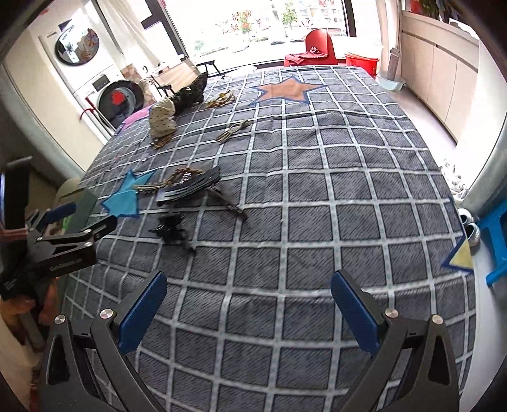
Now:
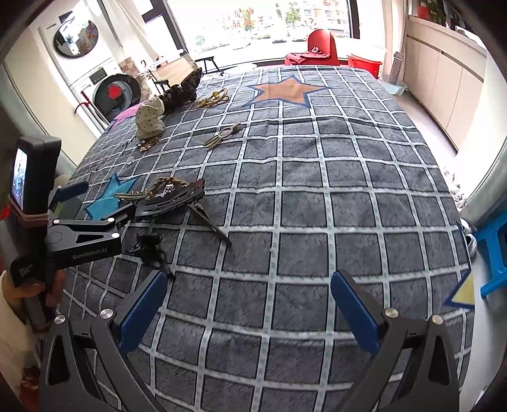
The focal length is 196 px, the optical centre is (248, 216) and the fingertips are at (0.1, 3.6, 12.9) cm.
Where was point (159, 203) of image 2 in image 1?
[178, 190]
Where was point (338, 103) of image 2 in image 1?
[334, 98]
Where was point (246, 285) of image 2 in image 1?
[261, 252]
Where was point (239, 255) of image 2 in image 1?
[253, 227]
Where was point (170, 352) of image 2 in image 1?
[192, 320]
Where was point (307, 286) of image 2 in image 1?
[315, 249]
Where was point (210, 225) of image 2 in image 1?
[226, 204]
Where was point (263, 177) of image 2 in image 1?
[271, 163]
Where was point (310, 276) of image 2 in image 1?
[317, 241]
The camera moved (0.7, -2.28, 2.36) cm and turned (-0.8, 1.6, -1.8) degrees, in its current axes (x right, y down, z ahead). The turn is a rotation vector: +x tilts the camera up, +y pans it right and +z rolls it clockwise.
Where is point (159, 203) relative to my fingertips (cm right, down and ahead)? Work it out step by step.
Match in image 1: (178, 190)
Lens distortion: too large to triangulate
Depth ≈ 18.6 cm
Right of the camera ≈ -9.1 cm
Down from the camera ≈ -1.3 cm
From the fingertips = (right, down, depth) - fingertips = (-9.1, -1.3, 18.6) - (0.1, 3.6, 12.9) = (-9.2, -4.9, 5.7) cm
Between the fingers? no
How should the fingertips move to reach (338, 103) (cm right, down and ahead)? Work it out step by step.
Match in image 1: (334, 98)
Lens distortion: too large to triangulate
Depth ≈ 23.2 cm
Right of the camera ≈ 13.4 cm
Down from the camera ≈ -16.9 cm
From the fingertips = (right, down, depth) - fingertips = (13.4, -16.9, 23.2) - (0.1, 3.6, 12.9) = (13.3, -20.5, 10.3) cm
Between the fingers? no
